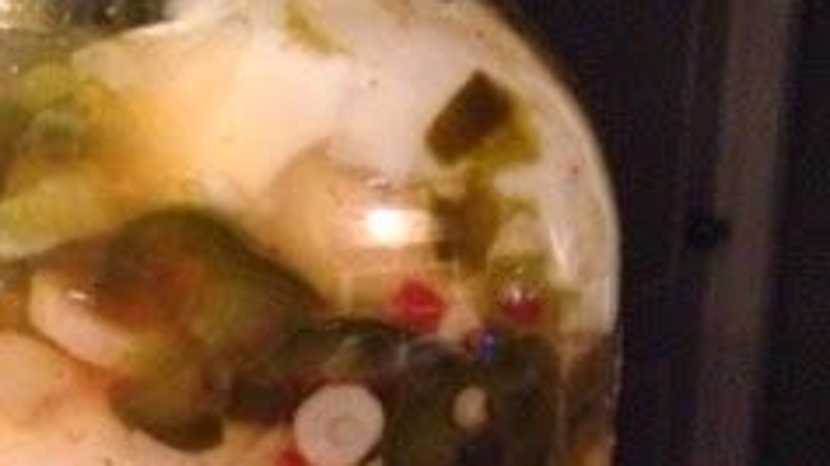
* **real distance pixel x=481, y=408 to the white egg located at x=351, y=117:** 1.5in.
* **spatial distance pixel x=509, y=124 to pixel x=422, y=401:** 1.4in.
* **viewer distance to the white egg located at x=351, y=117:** 12.9in.
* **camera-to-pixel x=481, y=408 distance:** 13.2in.
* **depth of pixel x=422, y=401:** 13.0in.
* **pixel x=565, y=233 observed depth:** 13.5in.
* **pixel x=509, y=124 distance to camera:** 13.4in.
